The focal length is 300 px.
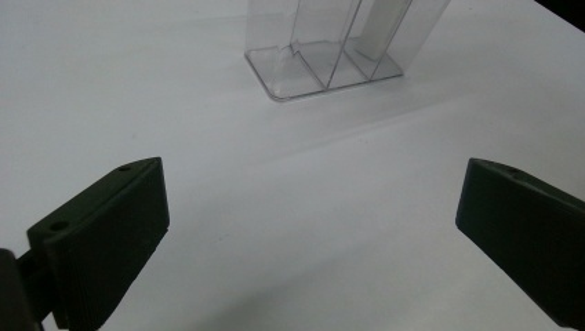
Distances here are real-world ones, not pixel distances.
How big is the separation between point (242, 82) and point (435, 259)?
16.7 centimetres

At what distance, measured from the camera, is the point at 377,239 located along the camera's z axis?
0.534 ft

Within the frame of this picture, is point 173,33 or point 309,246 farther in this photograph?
point 173,33

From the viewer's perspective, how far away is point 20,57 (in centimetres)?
18.5

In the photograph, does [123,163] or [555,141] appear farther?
[555,141]

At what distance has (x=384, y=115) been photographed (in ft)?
0.732

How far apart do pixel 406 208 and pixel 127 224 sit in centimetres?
15.1

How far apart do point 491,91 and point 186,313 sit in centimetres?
30.2

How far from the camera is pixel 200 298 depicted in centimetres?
12.9

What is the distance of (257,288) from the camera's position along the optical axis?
0.136 meters

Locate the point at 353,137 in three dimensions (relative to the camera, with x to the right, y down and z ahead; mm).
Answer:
(42, -19, 204)

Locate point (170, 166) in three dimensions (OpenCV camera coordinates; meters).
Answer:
(-0.067, 0.000, 0.163)

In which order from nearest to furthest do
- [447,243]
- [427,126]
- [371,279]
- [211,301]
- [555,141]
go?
[211,301], [371,279], [447,243], [427,126], [555,141]

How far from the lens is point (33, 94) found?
6.74 inches

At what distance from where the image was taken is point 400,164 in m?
0.198

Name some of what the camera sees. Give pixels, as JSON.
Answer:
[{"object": "clear plastic organizer", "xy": [324, 65]}]

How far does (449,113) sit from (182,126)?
0.202m

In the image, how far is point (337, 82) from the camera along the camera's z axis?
221 mm
